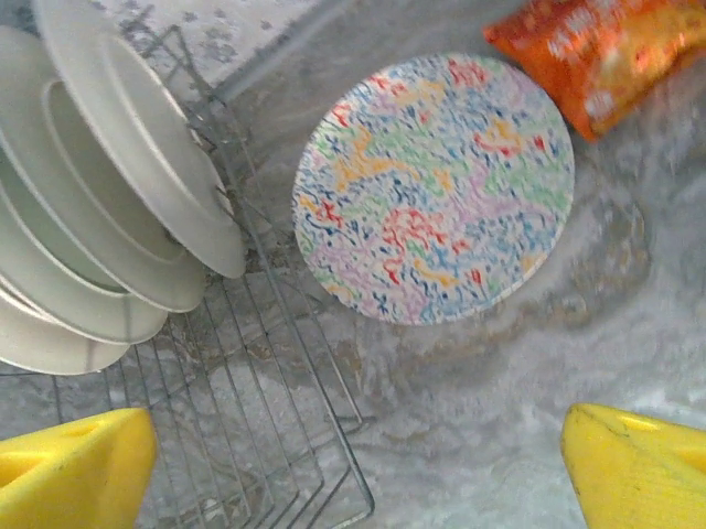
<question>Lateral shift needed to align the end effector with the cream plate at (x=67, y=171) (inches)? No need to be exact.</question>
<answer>left 7 in</answer>
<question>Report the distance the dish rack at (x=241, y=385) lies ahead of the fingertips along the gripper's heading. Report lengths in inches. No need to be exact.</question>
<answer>about 10 in</answer>
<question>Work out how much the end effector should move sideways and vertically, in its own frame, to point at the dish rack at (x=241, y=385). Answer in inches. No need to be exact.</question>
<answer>left 4 in and down 8 in</answer>
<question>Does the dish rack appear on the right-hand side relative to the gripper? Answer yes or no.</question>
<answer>no</answer>
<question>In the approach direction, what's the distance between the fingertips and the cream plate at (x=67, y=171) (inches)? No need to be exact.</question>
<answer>about 8 in</answer>
